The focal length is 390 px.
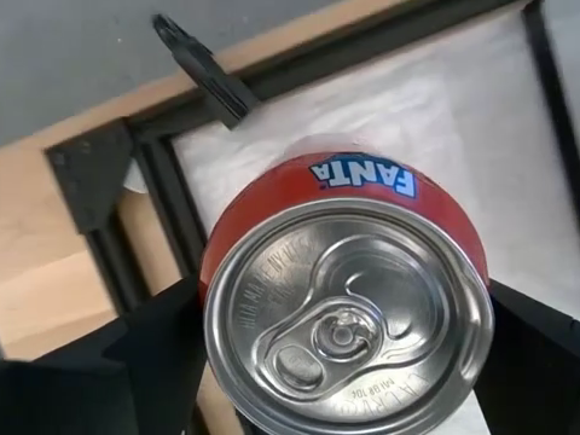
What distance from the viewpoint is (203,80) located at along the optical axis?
0.22m

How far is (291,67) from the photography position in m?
0.23

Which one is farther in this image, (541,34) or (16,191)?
(16,191)

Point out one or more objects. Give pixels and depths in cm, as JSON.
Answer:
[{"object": "red Fanta can", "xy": [347, 307], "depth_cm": 7.4}]

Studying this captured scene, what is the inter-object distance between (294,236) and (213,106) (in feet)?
0.56

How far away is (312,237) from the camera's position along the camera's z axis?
0.240ft

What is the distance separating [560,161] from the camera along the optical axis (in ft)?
0.75

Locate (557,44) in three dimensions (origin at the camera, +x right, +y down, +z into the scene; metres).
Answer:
(0.147, -0.095, 0.218)

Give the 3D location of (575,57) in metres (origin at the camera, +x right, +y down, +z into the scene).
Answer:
(0.157, -0.088, 0.219)

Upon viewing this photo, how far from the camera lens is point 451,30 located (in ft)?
0.73

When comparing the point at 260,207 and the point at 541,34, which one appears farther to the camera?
the point at 541,34

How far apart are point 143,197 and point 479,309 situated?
0.766ft

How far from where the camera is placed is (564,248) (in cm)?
23.6

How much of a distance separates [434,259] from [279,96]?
0.619 feet

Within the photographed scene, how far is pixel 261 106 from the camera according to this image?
0.791 ft

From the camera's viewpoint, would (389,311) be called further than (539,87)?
No

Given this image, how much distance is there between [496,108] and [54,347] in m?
0.34

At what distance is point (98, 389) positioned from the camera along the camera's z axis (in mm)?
56
